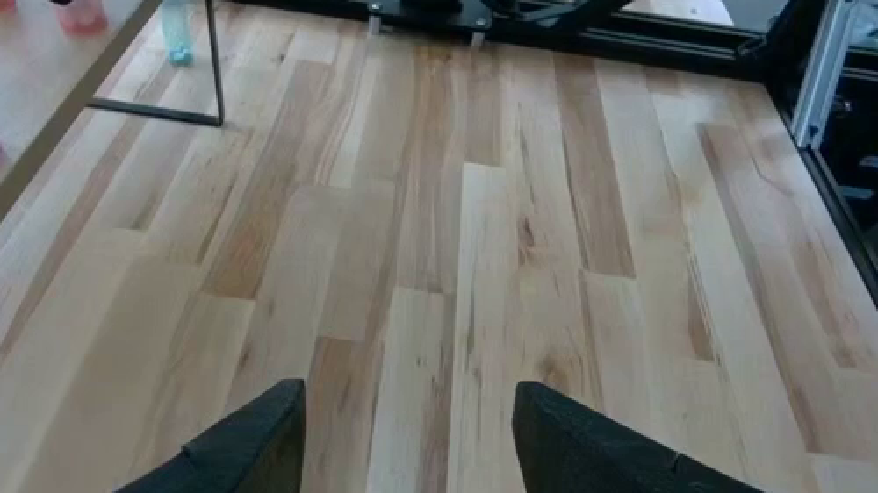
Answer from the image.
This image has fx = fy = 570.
Is it an upward or downward move in the gripper's image to point at the pink white-capped bottle @ (81, 16)?
A: down B: up
B: up
Moving forward 30 centimeters along where it's aimed, does the hand stay short of the pink white-capped bottle @ (81, 16)?
A: Yes B: No
B: No
